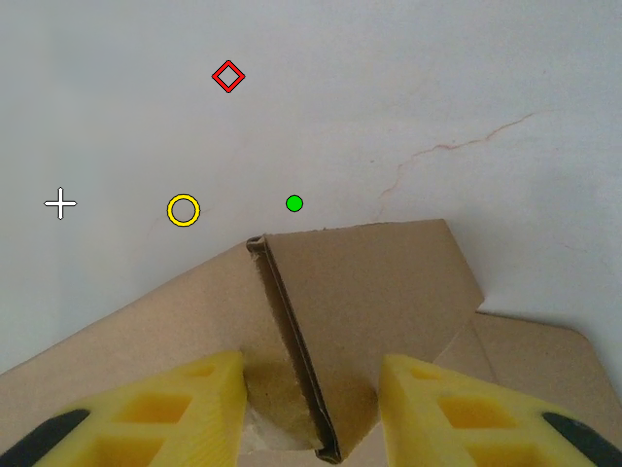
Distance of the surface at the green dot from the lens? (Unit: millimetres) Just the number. 267
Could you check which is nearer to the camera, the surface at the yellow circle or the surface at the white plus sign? surface at the yellow circle
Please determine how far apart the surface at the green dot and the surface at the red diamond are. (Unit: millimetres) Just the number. 113
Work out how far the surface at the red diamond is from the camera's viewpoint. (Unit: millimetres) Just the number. 289
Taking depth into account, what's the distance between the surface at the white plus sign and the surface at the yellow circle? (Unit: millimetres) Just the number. 214
